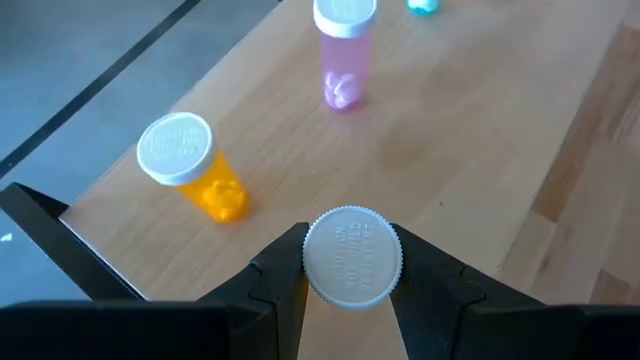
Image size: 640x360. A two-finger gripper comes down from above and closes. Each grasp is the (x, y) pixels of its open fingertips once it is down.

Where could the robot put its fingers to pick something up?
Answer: [[160, 218], [249, 141]]

